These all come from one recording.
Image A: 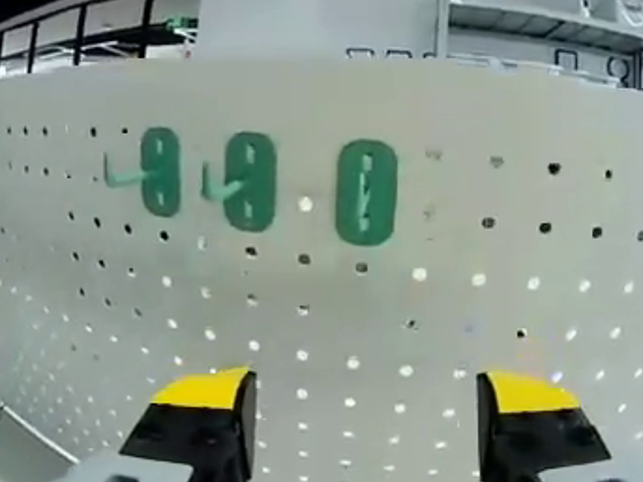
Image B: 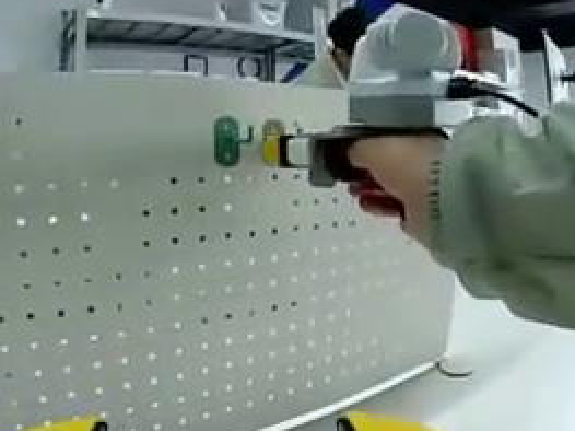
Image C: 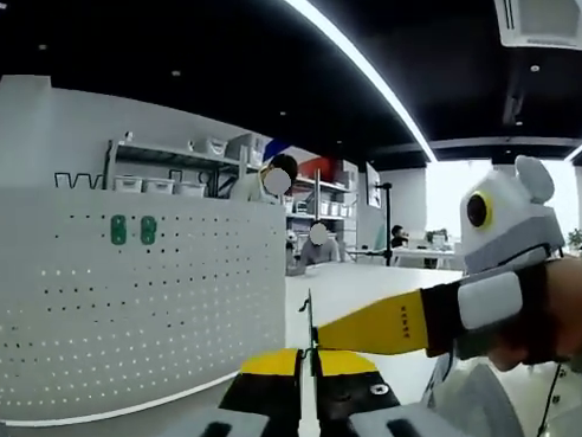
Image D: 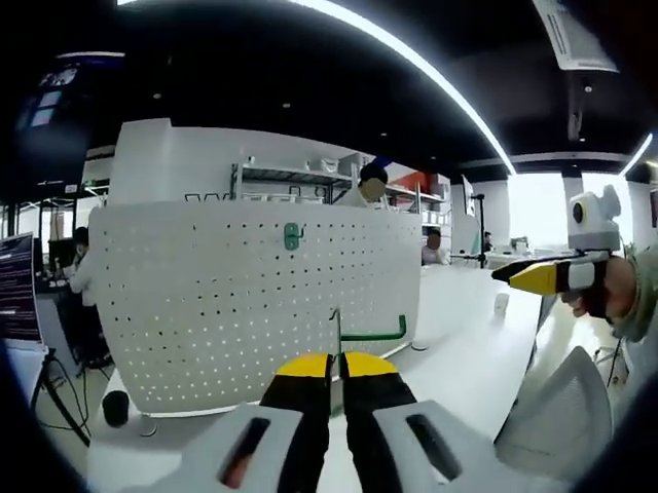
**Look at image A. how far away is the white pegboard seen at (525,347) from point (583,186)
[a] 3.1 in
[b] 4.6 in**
[a]

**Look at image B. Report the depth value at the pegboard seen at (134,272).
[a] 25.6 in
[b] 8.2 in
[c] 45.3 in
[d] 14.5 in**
[d]

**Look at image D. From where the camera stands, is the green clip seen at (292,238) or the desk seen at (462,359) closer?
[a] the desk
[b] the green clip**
[b]

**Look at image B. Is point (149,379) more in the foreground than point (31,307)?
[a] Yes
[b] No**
[b]

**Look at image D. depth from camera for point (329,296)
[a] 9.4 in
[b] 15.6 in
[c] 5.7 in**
[b]

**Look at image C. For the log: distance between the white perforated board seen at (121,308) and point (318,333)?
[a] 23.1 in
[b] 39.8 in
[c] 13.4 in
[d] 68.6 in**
[c]

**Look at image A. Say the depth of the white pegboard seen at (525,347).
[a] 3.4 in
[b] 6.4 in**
[b]

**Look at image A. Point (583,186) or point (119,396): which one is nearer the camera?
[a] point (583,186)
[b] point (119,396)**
[a]

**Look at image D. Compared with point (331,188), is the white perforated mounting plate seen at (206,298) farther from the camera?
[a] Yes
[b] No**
[b]

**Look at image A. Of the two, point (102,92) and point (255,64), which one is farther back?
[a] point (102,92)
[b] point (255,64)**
[a]

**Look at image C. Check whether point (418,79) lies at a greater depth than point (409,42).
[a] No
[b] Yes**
[b]

